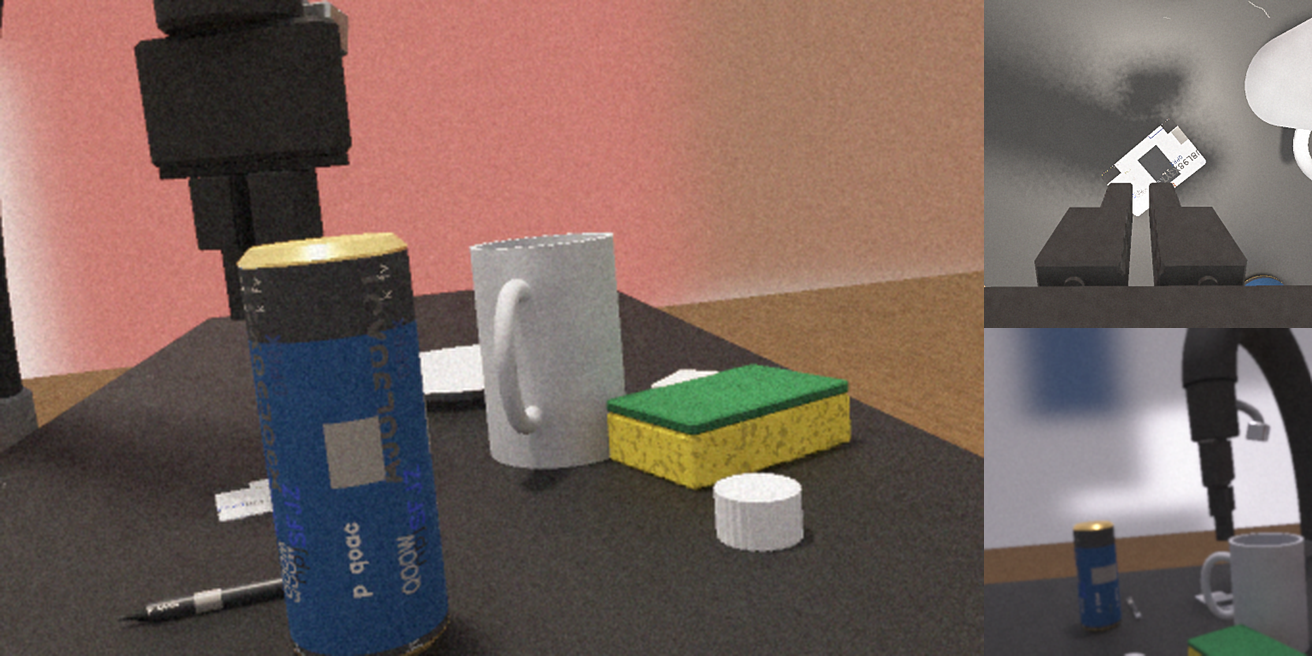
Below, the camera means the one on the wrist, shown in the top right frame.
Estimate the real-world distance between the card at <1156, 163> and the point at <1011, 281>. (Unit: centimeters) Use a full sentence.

The actual distance between the card at <1156, 163> and the point at <1011, 281> is close to 20.2 centimeters.

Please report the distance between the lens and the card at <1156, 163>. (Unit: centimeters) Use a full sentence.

Measured from the camera, the card at <1156, 163> is 22.7 centimeters away.

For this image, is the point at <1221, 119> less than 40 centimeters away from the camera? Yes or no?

Yes

